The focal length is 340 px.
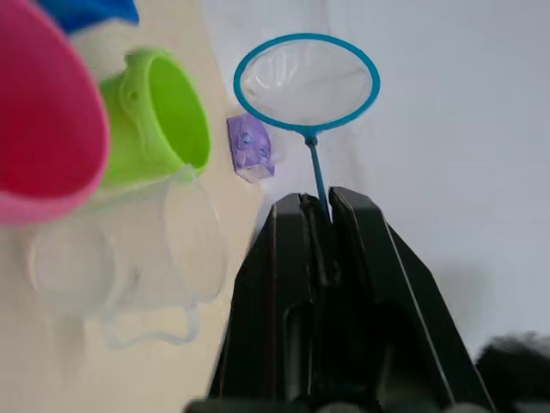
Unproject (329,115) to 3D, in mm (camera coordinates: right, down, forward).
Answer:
(25, -41, 155)

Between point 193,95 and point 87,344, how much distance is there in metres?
0.208

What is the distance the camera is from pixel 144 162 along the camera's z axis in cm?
23.1

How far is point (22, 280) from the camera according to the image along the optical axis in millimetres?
205

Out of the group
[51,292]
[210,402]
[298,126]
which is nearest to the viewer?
[210,402]

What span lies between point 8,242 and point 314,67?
0.677 feet

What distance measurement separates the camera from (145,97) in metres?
0.214

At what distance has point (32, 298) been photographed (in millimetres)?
208

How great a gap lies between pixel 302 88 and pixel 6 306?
210mm

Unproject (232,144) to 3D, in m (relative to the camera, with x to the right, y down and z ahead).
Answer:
(-0.077, -0.108, 0.604)

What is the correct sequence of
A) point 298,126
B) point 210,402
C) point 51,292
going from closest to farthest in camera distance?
point 210,402
point 298,126
point 51,292

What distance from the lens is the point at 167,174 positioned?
0.798ft

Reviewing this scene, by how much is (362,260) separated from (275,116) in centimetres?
11.0

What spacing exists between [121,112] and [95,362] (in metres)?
0.178

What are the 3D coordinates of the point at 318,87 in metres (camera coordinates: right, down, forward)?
(0.021, -0.058, 0.166)

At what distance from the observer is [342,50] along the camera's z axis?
177 millimetres

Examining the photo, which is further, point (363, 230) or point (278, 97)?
point (278, 97)

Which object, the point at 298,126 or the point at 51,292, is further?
the point at 51,292

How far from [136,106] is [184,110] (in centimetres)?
7.3

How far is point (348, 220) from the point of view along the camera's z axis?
0.232 feet

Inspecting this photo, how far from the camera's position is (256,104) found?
165mm

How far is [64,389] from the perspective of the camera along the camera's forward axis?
8.47 inches

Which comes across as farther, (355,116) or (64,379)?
(64,379)
